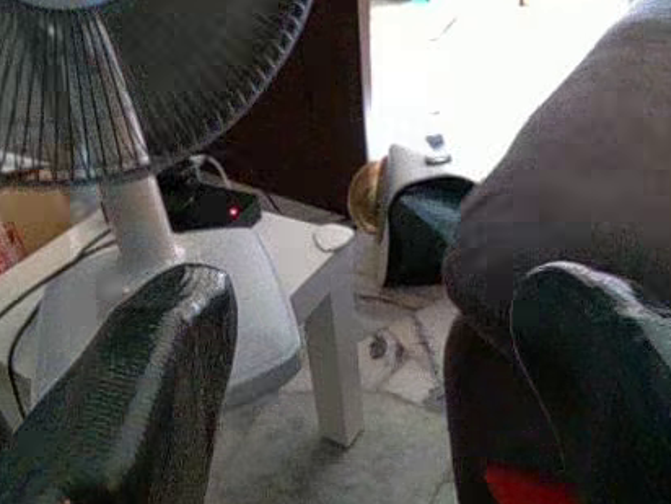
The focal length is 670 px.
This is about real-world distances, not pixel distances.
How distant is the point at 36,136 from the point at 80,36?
7.2 centimeters
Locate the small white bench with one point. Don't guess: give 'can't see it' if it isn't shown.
298,281
